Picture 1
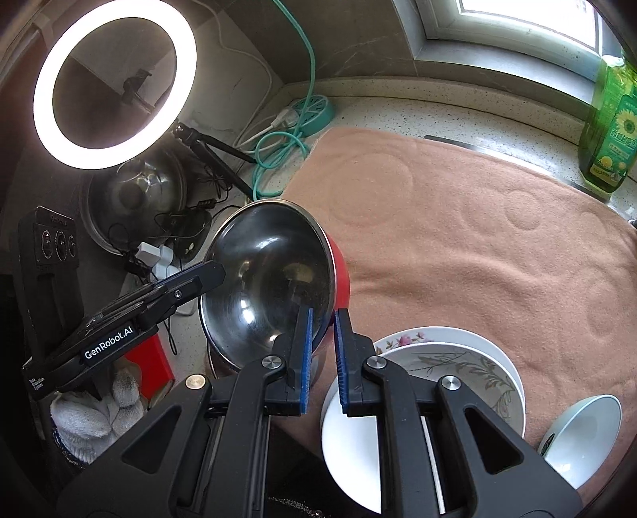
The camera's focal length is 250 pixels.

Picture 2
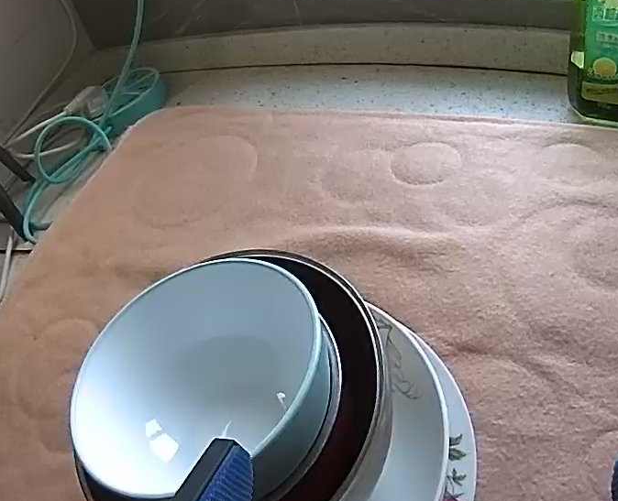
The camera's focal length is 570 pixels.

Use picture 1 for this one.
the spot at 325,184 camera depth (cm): 34.7
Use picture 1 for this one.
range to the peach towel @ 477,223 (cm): 23.1
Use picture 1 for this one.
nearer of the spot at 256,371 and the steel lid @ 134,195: spot at 256,371
